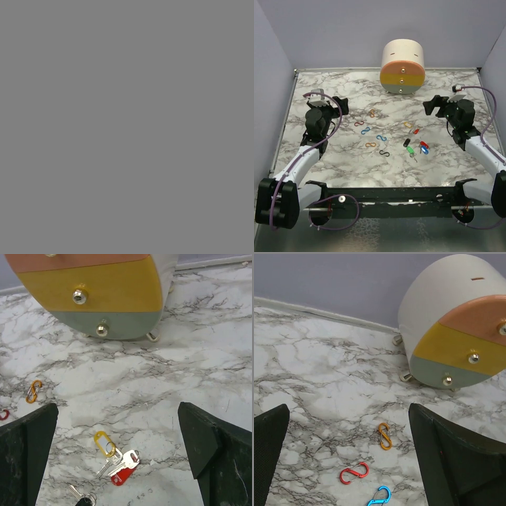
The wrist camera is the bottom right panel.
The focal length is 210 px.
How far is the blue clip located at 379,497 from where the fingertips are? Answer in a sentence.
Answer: Distance from the claw tips to the blue clip located at 379,497 is estimated at 0.238 m.
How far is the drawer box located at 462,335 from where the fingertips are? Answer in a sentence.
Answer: Distance from the claw tips to the drawer box located at 462,335 is estimated at 0.306 m.
